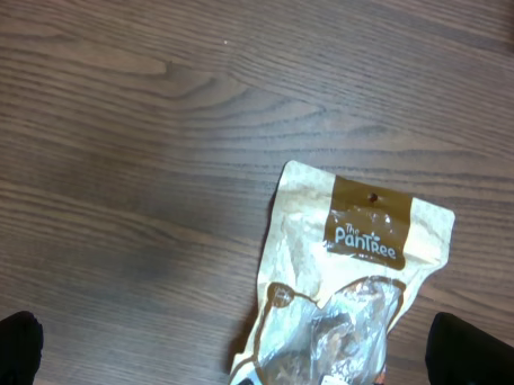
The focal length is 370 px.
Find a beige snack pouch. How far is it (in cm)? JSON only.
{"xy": [359, 240], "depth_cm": 29.0}
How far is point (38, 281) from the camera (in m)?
0.303
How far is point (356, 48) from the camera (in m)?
0.294
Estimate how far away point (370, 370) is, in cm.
30.6
